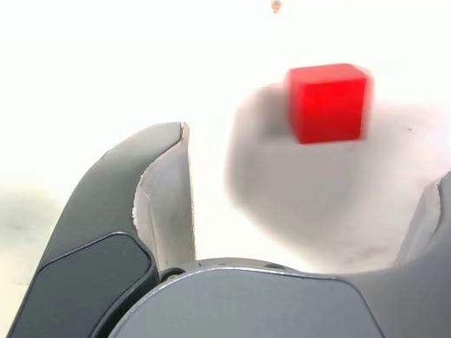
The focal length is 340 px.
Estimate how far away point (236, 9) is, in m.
0.215
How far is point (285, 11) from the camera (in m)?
0.213
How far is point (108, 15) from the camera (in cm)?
22.3
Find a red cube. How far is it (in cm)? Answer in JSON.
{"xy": [330, 107], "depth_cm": 19.8}
